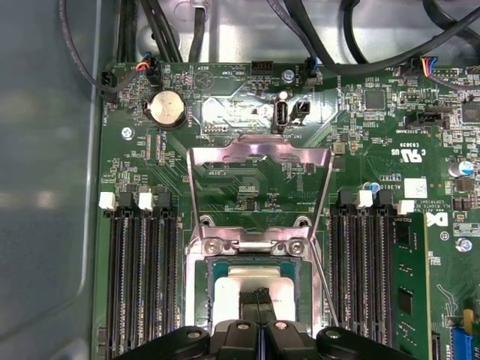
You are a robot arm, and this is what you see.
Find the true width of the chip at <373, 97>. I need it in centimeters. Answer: 1.2 centimetres.
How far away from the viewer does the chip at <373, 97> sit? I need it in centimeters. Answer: 17.7 centimetres.
